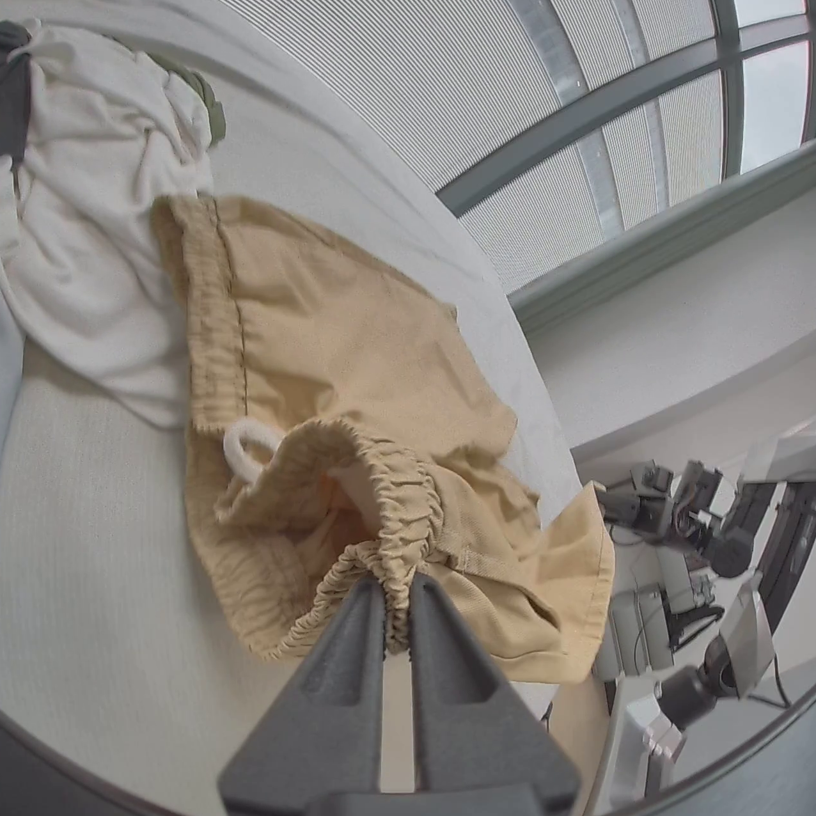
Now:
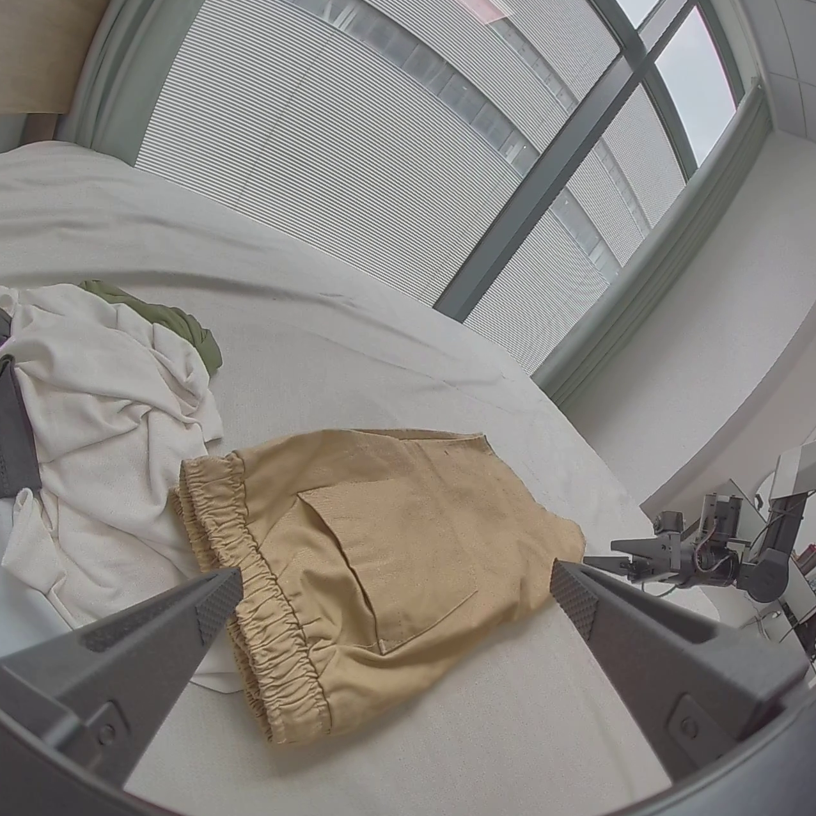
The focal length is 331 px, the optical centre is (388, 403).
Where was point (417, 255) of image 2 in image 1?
[433, 136]
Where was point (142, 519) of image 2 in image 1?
[119, 213]
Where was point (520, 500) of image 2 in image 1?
[472, 375]
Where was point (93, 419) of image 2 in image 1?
[97, 113]
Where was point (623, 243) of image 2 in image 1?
[636, 209]
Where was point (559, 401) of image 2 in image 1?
[523, 327]
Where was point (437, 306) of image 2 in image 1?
[436, 193]
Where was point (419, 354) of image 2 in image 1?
[410, 219]
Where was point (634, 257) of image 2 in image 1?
[640, 225]
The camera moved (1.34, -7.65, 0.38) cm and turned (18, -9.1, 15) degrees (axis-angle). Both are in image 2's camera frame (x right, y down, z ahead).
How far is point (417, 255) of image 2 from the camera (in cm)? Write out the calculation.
Match in image 1: (433, 136)
Lens distortion: too large to triangulate
Depth by eye: about 128.8 cm
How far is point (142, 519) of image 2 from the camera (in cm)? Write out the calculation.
Match in image 1: (119, 213)
Lens distortion: too large to triangulate
Depth by eye: about 14.7 cm
